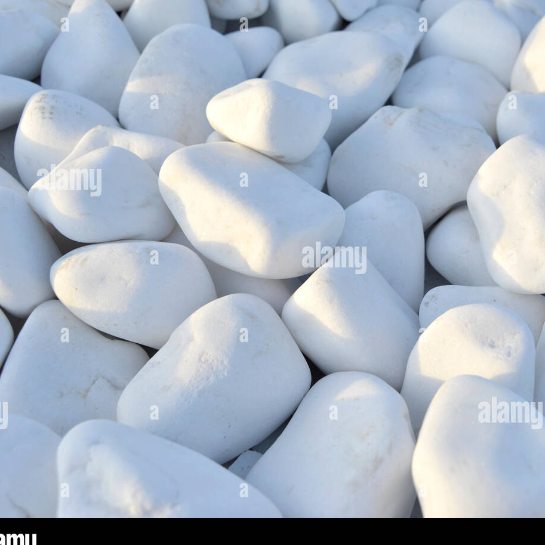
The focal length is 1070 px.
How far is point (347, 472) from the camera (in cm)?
35.6
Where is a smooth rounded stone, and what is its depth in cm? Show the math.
Pixel: (147, 478)
Edges: (57, 459), (277, 509)
Size in the image = √((277 − 57)² + (509 − 459)²) = 226 px
Actual size ≈ 7.0 cm
Distance from the camera = focal length × actual size ÷ size in the image = 1070 × 7.0 ÷ 226 = 33.1 cm
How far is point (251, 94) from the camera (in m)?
0.434
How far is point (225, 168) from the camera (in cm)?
42.4
